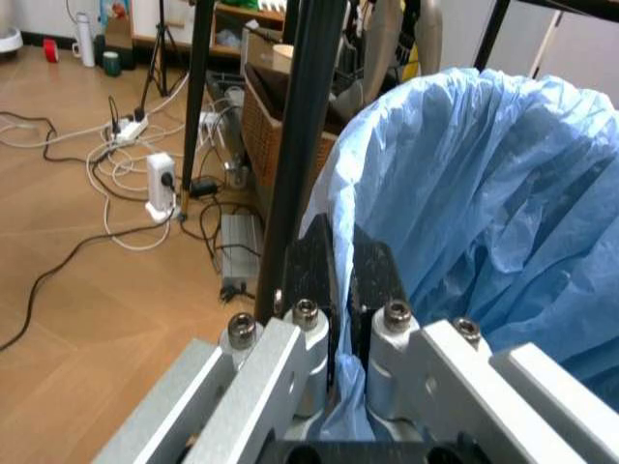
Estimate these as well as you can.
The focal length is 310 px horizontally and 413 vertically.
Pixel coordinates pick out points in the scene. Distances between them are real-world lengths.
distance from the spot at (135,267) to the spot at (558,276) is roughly 39 inches
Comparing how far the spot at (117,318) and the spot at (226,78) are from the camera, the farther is the spot at (226,78).
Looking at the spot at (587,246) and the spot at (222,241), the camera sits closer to the spot at (587,246).
